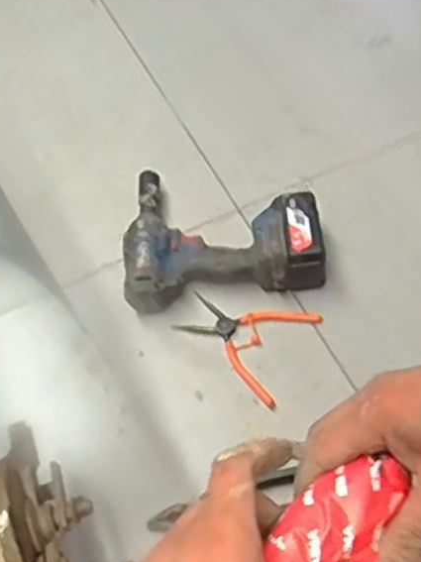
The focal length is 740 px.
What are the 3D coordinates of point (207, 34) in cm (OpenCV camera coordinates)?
(-0.5, -45.5, 137.2)

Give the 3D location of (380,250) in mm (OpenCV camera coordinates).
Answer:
(234, -42, 1011)

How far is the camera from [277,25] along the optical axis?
1.346m

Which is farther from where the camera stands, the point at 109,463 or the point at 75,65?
the point at 75,65

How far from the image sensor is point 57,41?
1390 mm

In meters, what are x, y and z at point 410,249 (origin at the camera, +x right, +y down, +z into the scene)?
(0.276, -0.044, 1.015)

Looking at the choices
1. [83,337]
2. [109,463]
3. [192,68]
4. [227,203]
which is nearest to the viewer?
[109,463]

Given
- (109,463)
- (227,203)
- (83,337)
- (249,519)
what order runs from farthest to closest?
(227,203), (83,337), (109,463), (249,519)

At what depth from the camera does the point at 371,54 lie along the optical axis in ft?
4.131

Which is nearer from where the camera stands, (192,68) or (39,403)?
(39,403)

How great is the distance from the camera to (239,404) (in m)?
0.890

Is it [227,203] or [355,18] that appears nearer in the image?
[227,203]

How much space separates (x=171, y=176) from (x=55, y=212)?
7.20 inches

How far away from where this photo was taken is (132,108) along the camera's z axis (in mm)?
1239

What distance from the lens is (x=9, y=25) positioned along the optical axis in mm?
1453

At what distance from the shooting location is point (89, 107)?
1.249 meters

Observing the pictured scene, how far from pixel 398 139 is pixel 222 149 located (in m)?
0.279

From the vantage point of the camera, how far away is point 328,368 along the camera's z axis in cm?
91.0

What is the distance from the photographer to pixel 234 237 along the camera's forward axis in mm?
1050

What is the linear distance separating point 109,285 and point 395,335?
391 millimetres

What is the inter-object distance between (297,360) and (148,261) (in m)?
0.228

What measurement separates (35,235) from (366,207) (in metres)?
0.484

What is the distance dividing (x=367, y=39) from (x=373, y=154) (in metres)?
0.268
